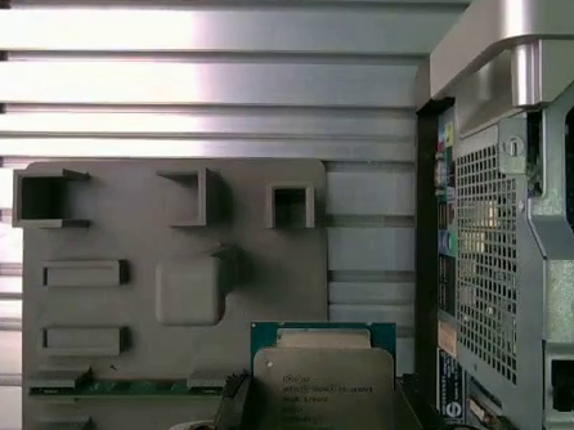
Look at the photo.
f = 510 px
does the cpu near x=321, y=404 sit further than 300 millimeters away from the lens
Nope
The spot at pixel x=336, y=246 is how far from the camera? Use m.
The camera sees the spot at pixel x=336, y=246 at a depth of 0.370 meters.
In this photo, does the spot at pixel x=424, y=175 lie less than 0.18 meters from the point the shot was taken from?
Nope
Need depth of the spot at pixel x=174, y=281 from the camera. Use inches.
The spot at pixel x=174, y=281 appears at a camera distance of 8.9 inches.
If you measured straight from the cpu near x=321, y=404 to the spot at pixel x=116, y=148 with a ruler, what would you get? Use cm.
In the real scene, the cpu near x=321, y=404 and the spot at pixel x=116, y=148 are separated by 27.8 centimeters, point to point.
